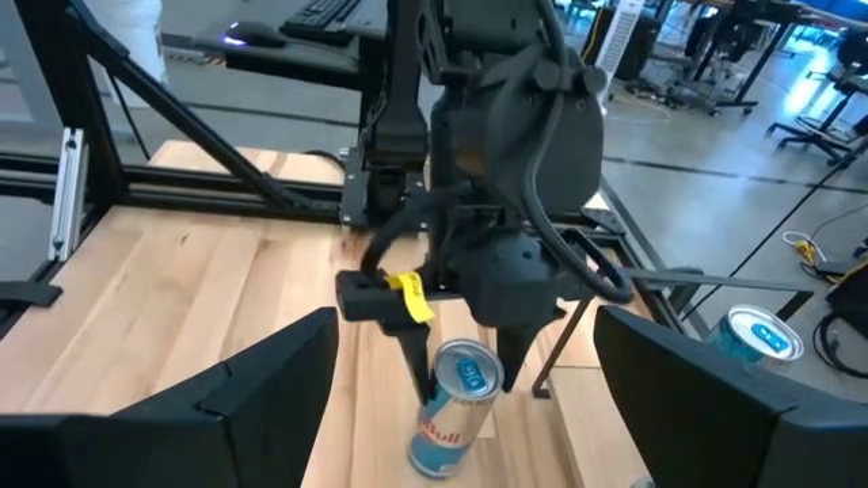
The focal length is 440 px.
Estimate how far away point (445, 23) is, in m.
0.251
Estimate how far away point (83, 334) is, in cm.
42.8
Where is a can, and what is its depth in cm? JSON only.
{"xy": [468, 368], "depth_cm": 31.9}
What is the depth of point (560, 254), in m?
0.200
